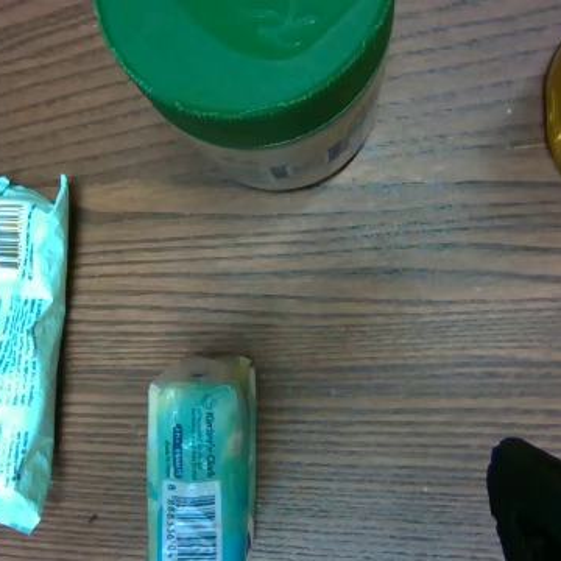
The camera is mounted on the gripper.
Along the approach direction, how far must the gripper still advance to reach the mint-green packet located at 201,395 (cm)? Answer in a sentence. Answer: To be level with the mint-green packet located at 201,395, the gripper must still advance 4.2 centimetres.
Tell me the distance from the viewpoint to the green-lidded jar located at 257,70. (Unit: cm) Answer in a sentence. Answer: The camera sees the green-lidded jar located at 257,70 at a depth of 10.5 centimetres.
how much do i slide the jaws over and up or down so they're lined up on the green-lidded jar located at 257,70
(Unit: cm) Answer in a sentence. Answer: Before approaching the green-lidded jar located at 257,70, the arm must first move 0.2 centimetres to the right and 6.7 centimetres up.
